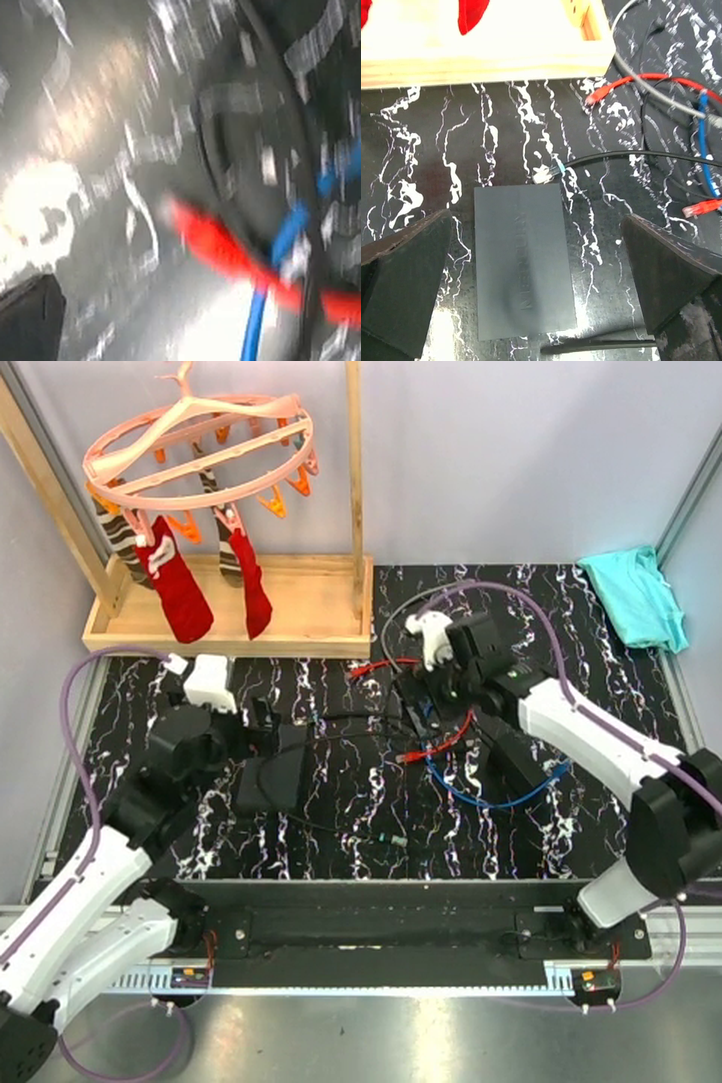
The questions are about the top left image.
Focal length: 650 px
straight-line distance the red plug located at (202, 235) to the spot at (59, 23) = 10.9 cm
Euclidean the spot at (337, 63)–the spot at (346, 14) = 2.0 cm
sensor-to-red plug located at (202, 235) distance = 26.9 cm
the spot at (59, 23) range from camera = 28.7 cm
